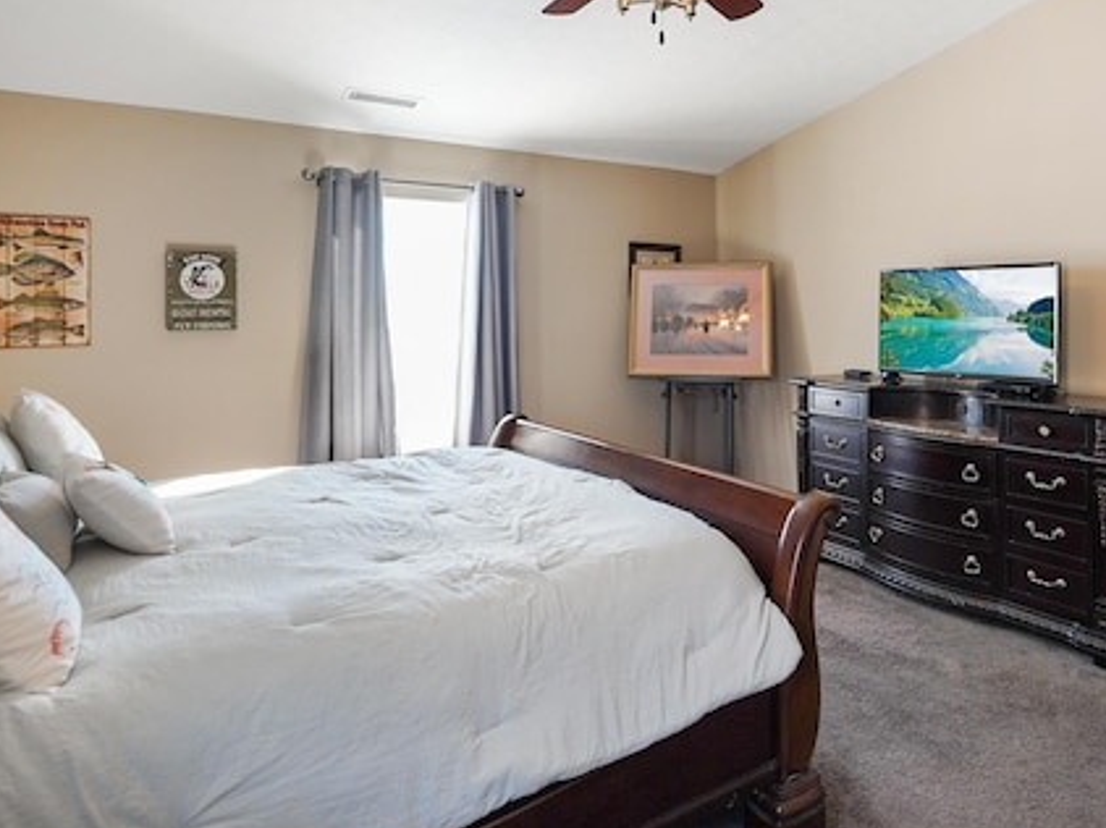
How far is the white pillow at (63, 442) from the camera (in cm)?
239.5
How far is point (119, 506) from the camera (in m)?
1.872
